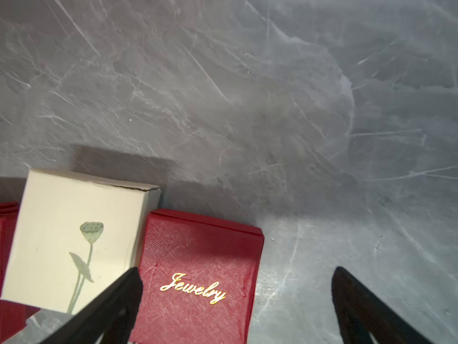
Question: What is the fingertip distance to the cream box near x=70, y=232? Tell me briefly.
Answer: It's 4.9 in.

